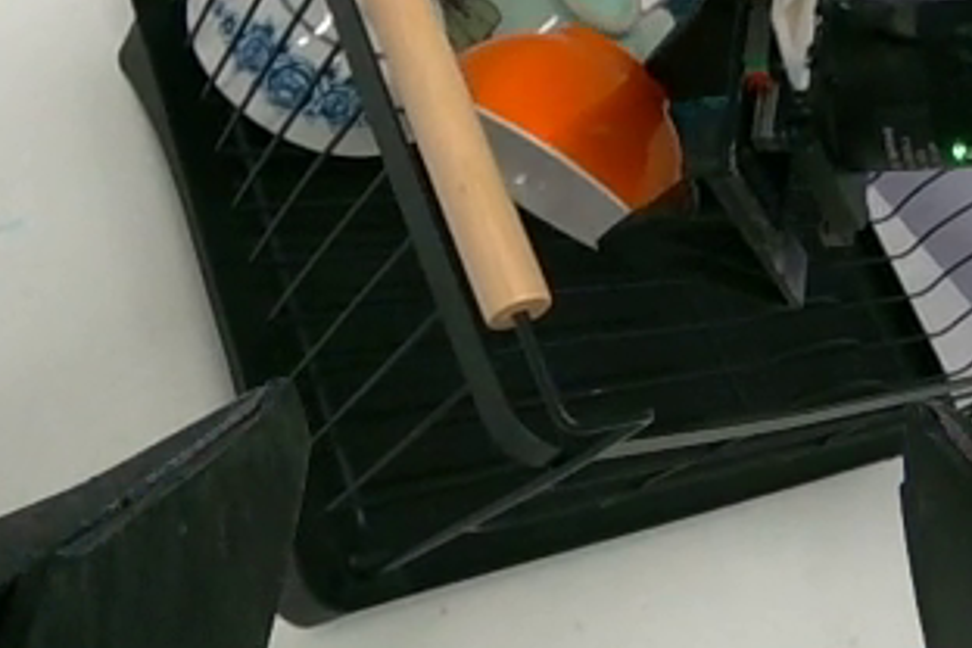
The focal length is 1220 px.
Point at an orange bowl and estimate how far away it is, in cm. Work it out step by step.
Location: (581, 132)
Opposite edges: (542, 32), (619, 219)
Size in pixels = sqrt((619 - 542)**2 + (219 - 32)**2) = 202 px
True size ~ 7.4 cm
Depth = focal length * true size / size in pixels = 1220 * 7.4 / 202 = 44.7 cm
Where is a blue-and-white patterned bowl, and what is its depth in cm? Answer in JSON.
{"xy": [263, 35], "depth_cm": 49.4}
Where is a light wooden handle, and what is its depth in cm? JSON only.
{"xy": [500, 257], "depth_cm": 32.0}
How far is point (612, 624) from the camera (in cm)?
56.7
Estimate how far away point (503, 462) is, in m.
0.54
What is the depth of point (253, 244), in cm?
50.3
